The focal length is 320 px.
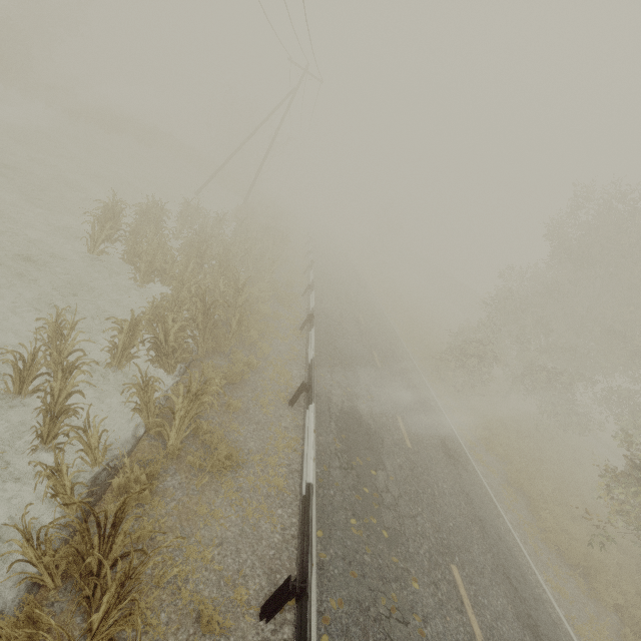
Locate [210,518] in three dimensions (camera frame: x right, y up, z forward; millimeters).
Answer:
(-1895, -3419, 5539)

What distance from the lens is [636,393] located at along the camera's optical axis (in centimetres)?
1838

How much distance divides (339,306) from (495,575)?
14.5m

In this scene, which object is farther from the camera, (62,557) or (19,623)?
(62,557)

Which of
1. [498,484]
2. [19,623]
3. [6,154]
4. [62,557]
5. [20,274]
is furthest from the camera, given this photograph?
[6,154]

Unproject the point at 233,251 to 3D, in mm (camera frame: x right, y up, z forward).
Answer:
(-3934, 3116, 14555)

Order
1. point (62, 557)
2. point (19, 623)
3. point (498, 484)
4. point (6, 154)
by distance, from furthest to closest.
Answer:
point (6, 154) → point (498, 484) → point (62, 557) → point (19, 623)

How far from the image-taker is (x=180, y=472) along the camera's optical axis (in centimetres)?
594

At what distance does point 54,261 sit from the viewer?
32.6 feet

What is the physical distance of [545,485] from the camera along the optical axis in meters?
14.4

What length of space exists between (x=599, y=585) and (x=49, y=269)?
18998 millimetres

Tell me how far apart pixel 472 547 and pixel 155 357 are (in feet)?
31.0

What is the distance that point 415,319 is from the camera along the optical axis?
30.6 metres

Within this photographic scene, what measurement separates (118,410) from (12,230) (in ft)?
25.6

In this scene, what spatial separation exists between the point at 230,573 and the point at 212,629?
942 millimetres

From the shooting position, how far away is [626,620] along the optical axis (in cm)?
952

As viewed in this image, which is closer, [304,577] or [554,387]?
[304,577]

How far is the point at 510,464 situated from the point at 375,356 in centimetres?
773

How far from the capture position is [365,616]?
5352 millimetres

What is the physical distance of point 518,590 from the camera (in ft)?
25.6

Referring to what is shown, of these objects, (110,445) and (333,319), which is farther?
(333,319)

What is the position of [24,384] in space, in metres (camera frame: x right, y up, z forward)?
(-5.25, -1.13, 5.69)
